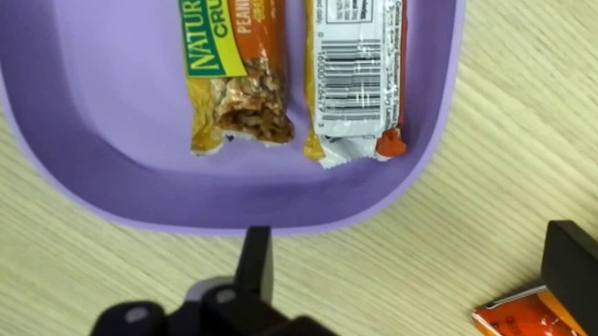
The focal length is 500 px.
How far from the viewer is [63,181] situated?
21.7 centimetres

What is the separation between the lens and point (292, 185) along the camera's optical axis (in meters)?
0.242

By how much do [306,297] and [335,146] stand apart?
90mm

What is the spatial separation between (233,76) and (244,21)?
21mm

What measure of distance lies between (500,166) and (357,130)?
8.1 centimetres

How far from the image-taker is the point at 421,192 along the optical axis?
24.4 centimetres

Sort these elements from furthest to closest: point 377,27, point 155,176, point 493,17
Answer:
1. point 155,176
2. point 493,17
3. point 377,27

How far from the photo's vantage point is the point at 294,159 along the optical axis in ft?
0.789

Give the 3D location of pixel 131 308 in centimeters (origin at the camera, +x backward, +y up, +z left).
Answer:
(-10.7, -3.0, 3.6)

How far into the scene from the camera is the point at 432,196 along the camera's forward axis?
0.245 meters

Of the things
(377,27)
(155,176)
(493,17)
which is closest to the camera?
(377,27)

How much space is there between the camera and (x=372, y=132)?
20.8 cm

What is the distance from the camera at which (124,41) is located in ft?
0.757

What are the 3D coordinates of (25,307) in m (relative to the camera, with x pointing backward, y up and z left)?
(-0.269, -0.074, 0.145)

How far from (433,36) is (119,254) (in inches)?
7.25

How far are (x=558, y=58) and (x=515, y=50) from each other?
20mm

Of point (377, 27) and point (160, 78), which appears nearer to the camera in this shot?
point (377, 27)

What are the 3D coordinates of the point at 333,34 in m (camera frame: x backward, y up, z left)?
(-0.197, 0.052, -0.013)

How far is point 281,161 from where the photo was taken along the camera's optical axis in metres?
0.241

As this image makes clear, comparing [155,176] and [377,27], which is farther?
[155,176]

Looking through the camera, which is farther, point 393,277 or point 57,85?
point 393,277

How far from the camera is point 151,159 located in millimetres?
243

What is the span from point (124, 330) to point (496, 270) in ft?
0.673
